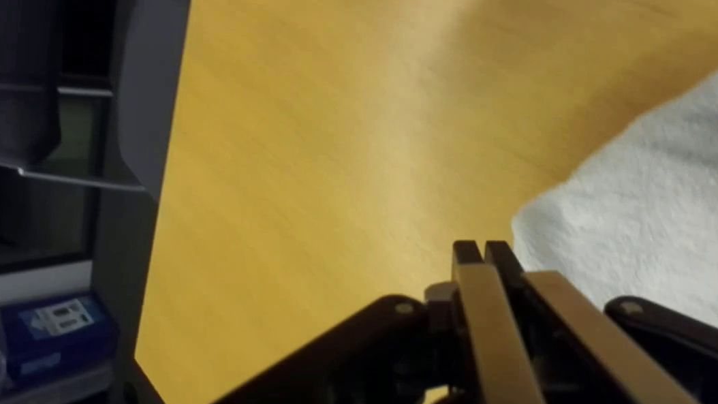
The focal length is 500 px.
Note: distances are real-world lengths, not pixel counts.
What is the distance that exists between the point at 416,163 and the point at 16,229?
3661mm

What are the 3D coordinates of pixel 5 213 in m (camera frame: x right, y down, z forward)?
(-2.282, 0.076, 3.398)

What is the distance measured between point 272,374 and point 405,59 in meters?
0.365

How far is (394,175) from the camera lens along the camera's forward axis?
1.463ft

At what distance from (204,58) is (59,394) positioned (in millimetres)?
2327

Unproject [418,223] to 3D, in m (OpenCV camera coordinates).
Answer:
(0.052, 0.019, 0.434)

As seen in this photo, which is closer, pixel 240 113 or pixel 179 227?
pixel 240 113

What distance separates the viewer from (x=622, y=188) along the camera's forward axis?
0.237 meters

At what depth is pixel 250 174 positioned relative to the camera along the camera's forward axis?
0.590m

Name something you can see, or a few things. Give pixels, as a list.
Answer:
- towel [702,216]

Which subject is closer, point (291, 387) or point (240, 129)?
point (291, 387)

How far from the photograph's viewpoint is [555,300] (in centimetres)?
12.1

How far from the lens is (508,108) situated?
0.363m

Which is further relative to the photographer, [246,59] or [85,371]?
[85,371]

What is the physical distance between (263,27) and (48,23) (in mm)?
740

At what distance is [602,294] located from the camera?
23.6 centimetres

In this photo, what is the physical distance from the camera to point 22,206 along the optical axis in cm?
321.7

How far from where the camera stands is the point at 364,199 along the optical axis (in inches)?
18.65
